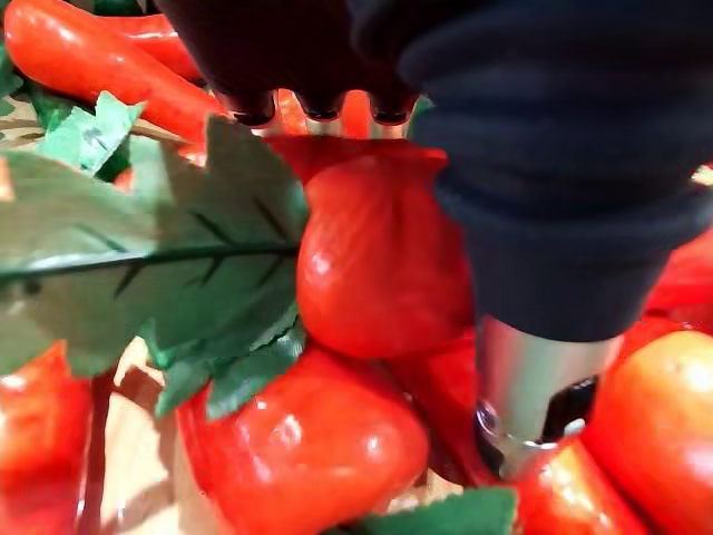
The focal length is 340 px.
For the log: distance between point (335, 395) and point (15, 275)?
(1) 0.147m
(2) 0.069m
(2) 0.069m
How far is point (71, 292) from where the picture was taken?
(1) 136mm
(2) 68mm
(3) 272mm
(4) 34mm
(2) 68mm
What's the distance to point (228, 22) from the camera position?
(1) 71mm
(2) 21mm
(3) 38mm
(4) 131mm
(1) 71mm
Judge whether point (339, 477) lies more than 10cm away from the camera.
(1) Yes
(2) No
(2) No
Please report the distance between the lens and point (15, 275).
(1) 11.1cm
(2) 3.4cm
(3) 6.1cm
(3) 6.1cm
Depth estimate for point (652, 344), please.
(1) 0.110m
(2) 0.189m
(1) 0.110m
